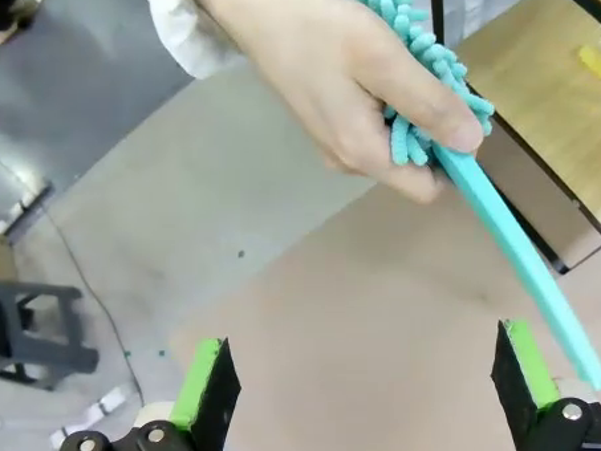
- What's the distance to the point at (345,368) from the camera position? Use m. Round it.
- 0.48 m
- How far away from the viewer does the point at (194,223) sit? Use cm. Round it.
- 166 cm
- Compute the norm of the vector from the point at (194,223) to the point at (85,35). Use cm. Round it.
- 125 cm
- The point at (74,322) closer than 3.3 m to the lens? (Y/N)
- Y
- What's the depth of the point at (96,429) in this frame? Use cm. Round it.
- 152 cm
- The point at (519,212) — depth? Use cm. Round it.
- 47 cm
